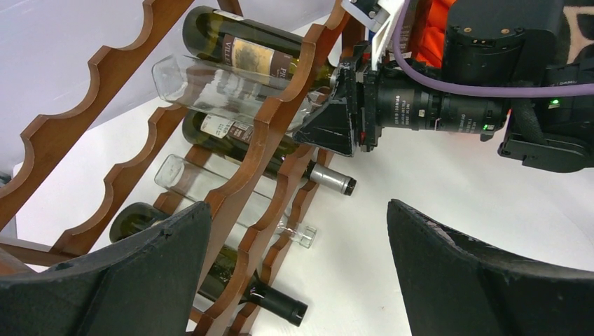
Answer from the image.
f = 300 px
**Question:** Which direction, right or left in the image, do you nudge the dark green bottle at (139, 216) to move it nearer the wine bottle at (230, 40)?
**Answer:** right

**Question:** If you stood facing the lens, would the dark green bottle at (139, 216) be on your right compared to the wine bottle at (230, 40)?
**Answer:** yes

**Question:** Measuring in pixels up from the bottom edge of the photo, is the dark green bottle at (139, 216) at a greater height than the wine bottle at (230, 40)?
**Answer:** no

